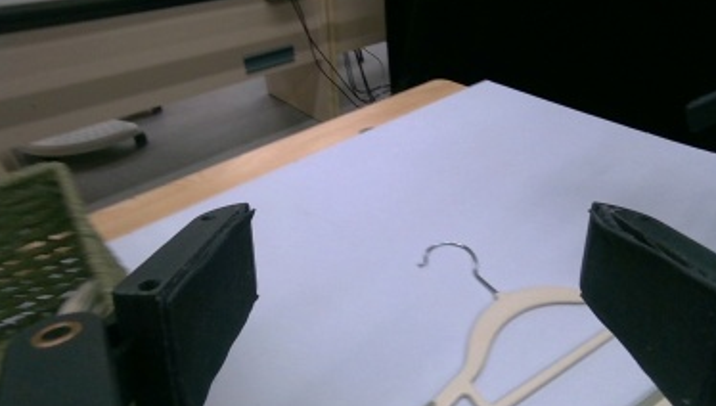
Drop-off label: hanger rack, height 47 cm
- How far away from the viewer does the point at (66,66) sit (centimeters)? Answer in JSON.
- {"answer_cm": 120}
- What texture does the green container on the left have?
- An open weave with gaps
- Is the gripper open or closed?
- The gripper is open.
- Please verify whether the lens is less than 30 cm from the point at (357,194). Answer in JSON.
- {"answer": false}
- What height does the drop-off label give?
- The label gives a height of 47 cm.
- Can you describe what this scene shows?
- A cream clothes hanger with a metal hook lies on a white surface on top of a wooden table, with part of a green woven basket at the left. Two black gripper fingers reach in from the sides. Behind the table there is a grey floor, some dark cables and pale furniture.
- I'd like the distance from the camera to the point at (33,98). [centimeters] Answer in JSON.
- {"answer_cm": 119}
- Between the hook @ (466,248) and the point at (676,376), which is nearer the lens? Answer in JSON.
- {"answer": "point at (676,376)"}
